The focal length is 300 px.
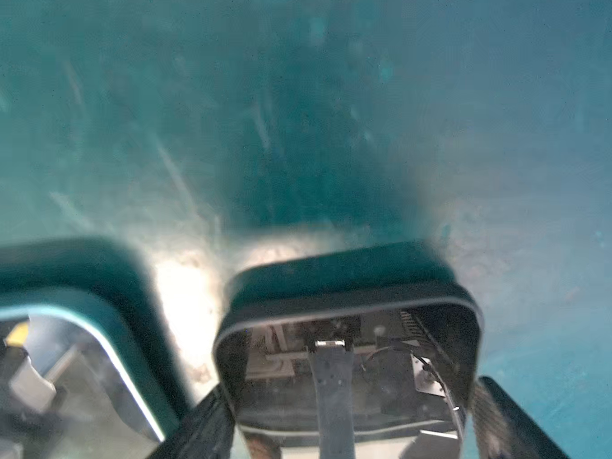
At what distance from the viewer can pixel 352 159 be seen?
6.8 centimetres

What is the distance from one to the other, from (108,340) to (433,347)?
0.266 feet

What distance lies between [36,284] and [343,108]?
84mm

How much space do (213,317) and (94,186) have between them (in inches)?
1.59

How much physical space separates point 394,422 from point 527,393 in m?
0.05

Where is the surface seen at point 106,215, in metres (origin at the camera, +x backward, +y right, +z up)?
(-0.076, -0.044, 0.003)

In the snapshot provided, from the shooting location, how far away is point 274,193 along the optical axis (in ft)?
0.24

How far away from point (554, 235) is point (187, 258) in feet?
0.32

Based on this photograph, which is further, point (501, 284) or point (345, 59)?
point (501, 284)

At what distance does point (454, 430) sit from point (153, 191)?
10.9 centimetres

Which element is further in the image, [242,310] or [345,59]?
[242,310]

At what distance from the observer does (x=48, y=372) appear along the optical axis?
3.49 inches

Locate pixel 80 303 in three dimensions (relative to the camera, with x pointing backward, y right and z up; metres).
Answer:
(-0.076, -0.050, -0.015)

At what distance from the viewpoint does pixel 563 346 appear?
9.2 centimetres

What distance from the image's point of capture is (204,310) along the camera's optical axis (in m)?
0.09

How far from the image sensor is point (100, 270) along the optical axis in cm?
8.2

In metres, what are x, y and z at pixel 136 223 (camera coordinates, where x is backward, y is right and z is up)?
(-0.076, -0.038, 0.002)

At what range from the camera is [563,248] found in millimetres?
76

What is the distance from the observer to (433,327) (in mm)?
80

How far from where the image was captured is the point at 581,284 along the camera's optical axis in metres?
0.08

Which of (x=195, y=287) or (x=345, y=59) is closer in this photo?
(x=345, y=59)
